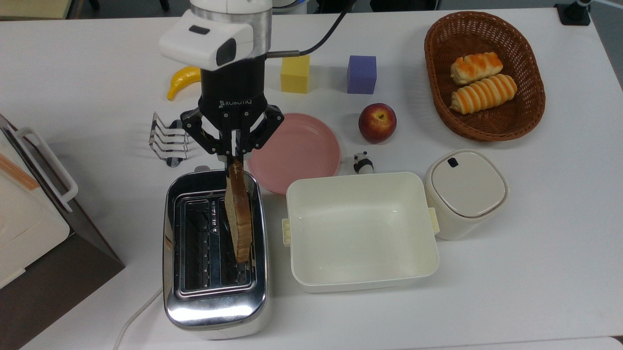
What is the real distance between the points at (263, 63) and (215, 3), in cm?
9.3
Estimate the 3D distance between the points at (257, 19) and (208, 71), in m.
0.083
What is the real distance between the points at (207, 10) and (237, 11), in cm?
3.0
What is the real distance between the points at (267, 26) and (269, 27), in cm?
0.8
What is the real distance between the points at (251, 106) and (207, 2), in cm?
14.0
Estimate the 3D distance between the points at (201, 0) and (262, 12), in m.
0.062
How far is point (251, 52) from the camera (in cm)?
46.5
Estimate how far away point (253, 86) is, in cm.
49.8
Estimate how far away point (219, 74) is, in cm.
47.8
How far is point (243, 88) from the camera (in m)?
0.492
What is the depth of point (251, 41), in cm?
45.4
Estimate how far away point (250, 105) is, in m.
0.537
